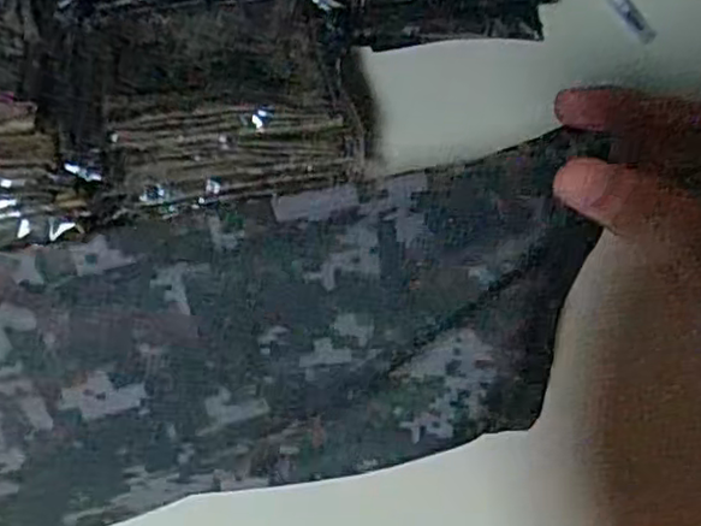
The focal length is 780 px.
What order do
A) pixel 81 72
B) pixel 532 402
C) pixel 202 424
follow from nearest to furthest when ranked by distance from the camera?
pixel 202 424
pixel 532 402
pixel 81 72

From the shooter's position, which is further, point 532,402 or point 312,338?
point 532,402

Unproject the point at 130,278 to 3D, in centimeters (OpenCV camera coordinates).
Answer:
(-6.8, 0.5, 25.4)

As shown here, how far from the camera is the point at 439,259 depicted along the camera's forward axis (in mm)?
279

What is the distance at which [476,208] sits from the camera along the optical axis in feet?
0.877

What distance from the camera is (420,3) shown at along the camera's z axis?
0.516 m

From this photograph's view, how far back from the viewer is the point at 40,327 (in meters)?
0.261

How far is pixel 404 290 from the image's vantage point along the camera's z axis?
284mm

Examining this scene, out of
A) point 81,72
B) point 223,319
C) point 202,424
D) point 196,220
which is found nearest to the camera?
point 196,220

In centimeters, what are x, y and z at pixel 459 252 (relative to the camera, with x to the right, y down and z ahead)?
(3.9, -0.4, 27.8)

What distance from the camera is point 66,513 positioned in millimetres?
328

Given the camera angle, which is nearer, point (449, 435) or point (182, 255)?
point (182, 255)

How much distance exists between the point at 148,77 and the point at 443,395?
23.0cm

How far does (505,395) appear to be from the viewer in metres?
0.345

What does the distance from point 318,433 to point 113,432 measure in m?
0.104

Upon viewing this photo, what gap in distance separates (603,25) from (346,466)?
14.71 inches

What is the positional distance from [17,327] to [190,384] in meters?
0.062

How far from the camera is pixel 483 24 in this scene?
533 millimetres

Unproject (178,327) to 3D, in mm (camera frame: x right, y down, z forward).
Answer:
(-58, 23, 274)

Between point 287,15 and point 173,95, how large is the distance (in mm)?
98

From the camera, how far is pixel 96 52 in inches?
17.36

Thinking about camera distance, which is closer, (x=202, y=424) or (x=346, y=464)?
(x=202, y=424)

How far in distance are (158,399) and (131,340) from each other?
3.0cm
